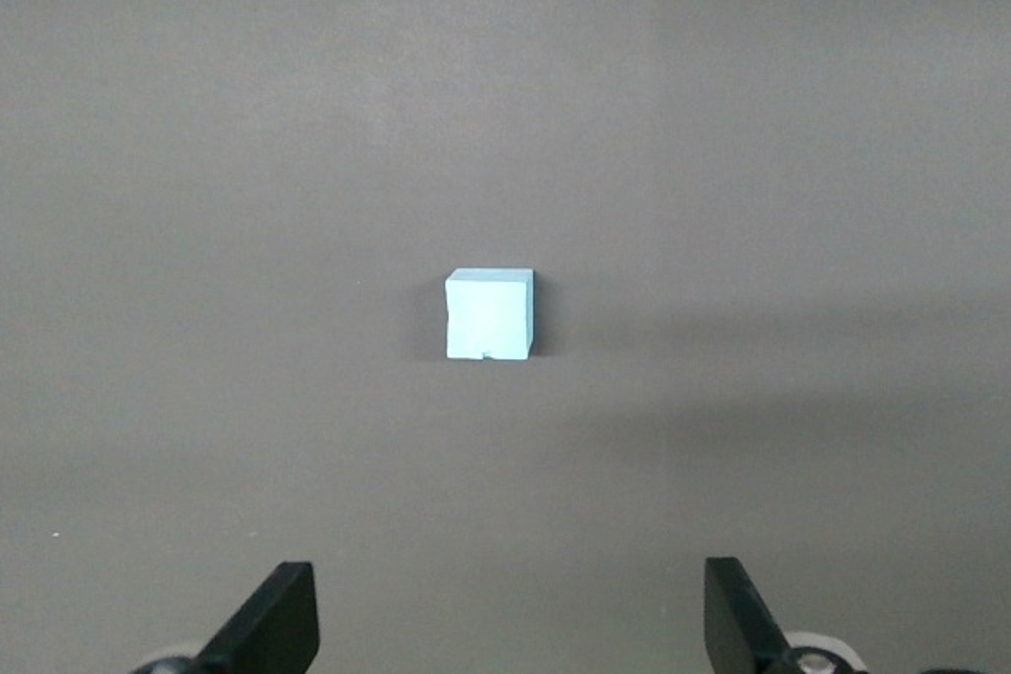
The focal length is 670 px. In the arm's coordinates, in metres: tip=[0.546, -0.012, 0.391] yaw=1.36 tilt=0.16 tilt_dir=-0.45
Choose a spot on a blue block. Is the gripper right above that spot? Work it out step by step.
Blue block: at (490, 301)
Spot straight below the gripper: (560, 310)
Error right in the image ≈ -0.049 m
Error up in the image ≈ 0.019 m
Image right, in the arm's axes = (cos(yaw), sin(yaw)) = (cos(1.36), sin(1.36)) = (0.209, 0.978)
Image up, in the arm's axes = (-sin(yaw), cos(yaw)) = (-0.978, 0.209)
Move = error right × image right + error up × image up = -0.049 × (0.209, 0.978) + 0.019 × (-0.978, 0.209) = (-0.029, -0.044) m
Goal = tip + move = (0.546, -0.012) + (-0.029, -0.044) = (0.517, -0.056) m
Length of the move = √((-0.029)² + (-0.044)²) = 0.053 m
Lined up (within 0.02 m)? 0.053 ≥ 0.02, so no
